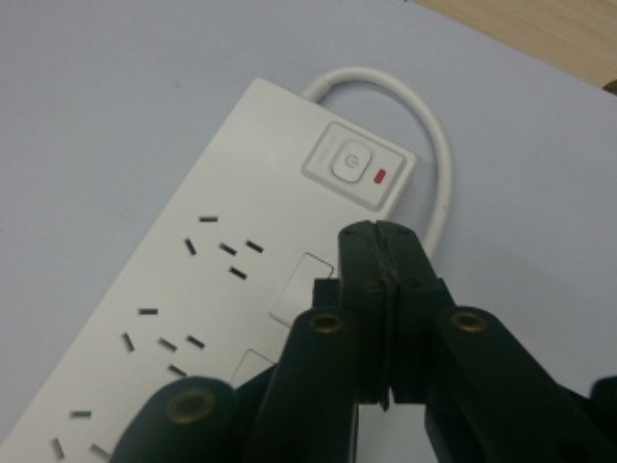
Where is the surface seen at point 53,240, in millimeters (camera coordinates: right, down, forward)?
(-121, 4, 206)

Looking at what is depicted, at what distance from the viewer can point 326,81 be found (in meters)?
0.21

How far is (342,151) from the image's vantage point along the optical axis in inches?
7.05

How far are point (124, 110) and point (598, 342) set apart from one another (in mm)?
255

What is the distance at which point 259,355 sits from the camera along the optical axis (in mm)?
162

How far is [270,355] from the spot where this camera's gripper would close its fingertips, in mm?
71

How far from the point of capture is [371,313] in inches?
3.00

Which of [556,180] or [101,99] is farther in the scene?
[101,99]

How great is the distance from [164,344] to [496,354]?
0.446 feet

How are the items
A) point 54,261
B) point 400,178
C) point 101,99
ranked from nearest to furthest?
1. point 400,178
2. point 54,261
3. point 101,99

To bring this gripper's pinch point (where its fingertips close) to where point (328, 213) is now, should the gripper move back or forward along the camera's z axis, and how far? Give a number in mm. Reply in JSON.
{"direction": "forward", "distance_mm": 63}

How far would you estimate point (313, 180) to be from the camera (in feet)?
0.58

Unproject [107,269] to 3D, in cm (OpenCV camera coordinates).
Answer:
(-9.3, 1.8, 20.1)

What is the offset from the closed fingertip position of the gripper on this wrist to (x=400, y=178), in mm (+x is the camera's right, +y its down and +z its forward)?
(23, -31, 66)

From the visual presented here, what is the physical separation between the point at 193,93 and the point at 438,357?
197 mm

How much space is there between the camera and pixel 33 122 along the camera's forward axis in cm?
22.4

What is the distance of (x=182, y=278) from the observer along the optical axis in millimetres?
172

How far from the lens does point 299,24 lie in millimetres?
229

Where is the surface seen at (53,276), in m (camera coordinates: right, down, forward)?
(-0.118, 0.021, 0.202)

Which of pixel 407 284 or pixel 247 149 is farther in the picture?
pixel 247 149

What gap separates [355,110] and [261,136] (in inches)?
2.22

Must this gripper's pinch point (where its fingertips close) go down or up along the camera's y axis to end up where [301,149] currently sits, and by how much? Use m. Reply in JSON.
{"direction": "up", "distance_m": 0.044}

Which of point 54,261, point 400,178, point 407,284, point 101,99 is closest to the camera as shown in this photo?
point 407,284

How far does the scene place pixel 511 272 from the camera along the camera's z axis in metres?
0.19

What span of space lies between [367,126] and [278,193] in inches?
2.57

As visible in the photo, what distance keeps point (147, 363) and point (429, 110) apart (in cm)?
16.9

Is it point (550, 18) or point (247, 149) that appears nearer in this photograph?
point (247, 149)
